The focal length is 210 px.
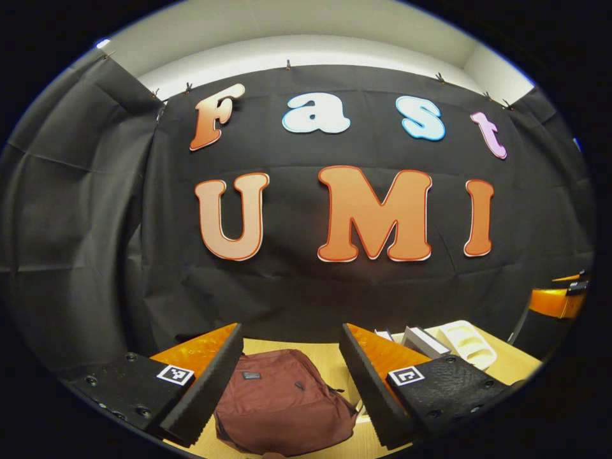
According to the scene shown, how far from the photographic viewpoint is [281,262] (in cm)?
67.5

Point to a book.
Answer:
(424,340)

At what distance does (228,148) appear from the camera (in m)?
0.68

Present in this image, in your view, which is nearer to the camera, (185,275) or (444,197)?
(444,197)

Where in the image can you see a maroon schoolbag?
(281, 401)

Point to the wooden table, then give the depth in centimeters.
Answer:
[322, 359], 58.7 centimeters

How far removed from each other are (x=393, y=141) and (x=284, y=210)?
47.0 centimetres

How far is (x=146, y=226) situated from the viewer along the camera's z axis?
642 millimetres

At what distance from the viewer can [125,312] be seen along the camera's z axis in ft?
1.61

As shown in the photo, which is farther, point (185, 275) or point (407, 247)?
point (185, 275)

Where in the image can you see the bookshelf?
[466, 340]

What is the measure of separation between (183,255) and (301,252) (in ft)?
1.65

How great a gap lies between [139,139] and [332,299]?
3.754 ft

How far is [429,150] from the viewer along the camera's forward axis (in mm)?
590

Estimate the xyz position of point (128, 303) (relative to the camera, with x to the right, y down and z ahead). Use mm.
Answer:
(-687, 331, 519)

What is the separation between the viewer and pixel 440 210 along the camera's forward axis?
0.58 metres

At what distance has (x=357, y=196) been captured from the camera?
2.011ft

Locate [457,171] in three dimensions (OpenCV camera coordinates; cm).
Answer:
(56.3, -24.1, 57.2)

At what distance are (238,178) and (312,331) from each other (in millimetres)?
705

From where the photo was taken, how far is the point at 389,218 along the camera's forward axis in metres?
0.60
